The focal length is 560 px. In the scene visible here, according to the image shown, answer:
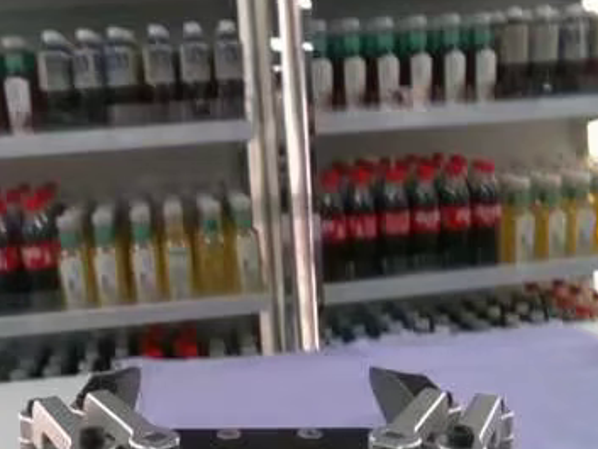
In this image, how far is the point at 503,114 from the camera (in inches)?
31.40

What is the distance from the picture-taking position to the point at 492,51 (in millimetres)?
826

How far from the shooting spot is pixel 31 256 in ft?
2.246

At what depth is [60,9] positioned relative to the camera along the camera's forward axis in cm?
79.1

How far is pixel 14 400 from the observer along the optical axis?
1.420ft

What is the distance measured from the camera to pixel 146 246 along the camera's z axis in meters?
0.701

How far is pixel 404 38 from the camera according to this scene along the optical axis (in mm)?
790
